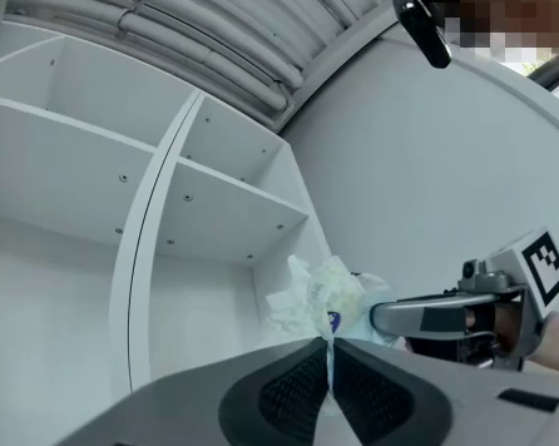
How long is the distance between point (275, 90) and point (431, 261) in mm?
1175

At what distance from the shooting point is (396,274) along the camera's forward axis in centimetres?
50.4

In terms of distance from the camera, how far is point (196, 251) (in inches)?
16.50

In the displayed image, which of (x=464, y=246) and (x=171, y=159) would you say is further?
(x=464, y=246)

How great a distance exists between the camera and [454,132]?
45.0 cm

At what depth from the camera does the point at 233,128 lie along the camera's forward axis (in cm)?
52.7

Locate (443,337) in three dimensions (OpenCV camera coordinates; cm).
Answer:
(11.9, 8.6, 9.1)

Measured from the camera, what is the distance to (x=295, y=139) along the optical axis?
1257mm

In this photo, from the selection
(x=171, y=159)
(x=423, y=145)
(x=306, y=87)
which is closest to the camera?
(x=171, y=159)

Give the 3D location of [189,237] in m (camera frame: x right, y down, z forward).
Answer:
(-0.180, 0.026, 0.379)

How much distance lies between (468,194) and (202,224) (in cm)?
69.0

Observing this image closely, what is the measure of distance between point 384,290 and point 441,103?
82.4 cm

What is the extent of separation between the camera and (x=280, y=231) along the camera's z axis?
0.423 metres

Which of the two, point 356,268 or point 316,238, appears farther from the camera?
point 356,268

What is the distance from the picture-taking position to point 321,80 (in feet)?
3.675

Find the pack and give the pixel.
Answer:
[320,292]

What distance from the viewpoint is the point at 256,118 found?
1133 millimetres

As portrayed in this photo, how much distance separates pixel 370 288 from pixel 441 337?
0.072 m
